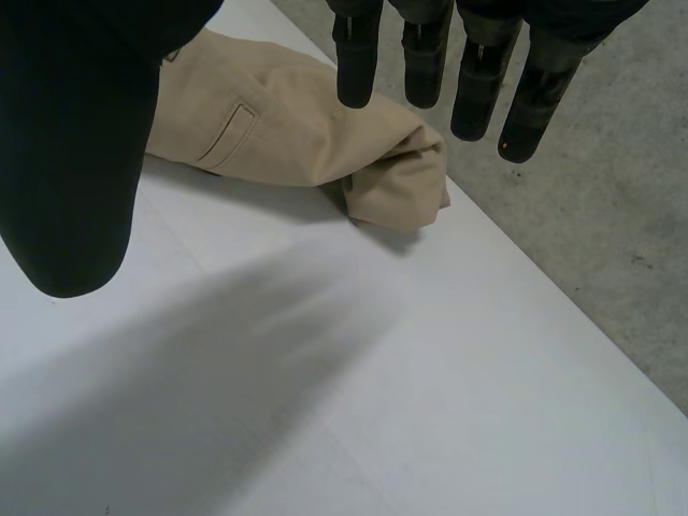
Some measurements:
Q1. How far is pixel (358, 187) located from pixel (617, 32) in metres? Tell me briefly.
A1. The 3D distance between pixel (358, 187) and pixel (617, 32) comes to 0.443m.

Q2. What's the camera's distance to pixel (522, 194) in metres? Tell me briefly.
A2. From the viewpoint of this photo, pixel (522, 194) is 0.650m away.

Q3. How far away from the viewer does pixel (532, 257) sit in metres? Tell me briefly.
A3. The estimated depth of pixel (532, 257) from the camera is 0.662m.

